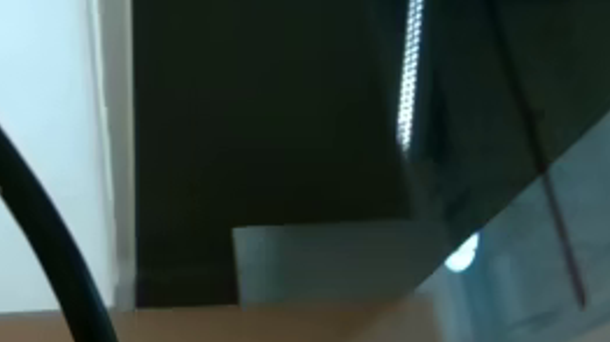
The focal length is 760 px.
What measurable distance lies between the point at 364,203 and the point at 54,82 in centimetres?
191.6

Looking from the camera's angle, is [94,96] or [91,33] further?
[94,96]

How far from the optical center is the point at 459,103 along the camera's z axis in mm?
2255

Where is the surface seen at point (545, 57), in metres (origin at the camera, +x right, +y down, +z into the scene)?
(0.560, -0.270, 1.992)

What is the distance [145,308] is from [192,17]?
3.113 feet

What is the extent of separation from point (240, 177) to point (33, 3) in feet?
5.596

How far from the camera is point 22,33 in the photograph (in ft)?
1.393

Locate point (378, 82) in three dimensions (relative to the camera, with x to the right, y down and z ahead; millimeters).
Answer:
(181, -231, 2099)

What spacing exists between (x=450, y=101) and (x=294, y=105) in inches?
18.53

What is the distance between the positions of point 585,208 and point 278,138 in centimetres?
80.0

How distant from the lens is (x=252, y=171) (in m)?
2.109

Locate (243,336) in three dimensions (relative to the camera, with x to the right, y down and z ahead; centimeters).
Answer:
(-8.1, 21.5, 98.0)

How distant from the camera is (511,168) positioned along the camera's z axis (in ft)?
7.932

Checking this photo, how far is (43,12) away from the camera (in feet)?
1.351

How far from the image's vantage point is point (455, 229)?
2517 millimetres

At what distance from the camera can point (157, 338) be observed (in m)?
0.950

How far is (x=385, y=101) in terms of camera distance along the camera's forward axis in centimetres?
214.6

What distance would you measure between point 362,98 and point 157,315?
1.247 m

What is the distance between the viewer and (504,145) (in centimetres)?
236.7
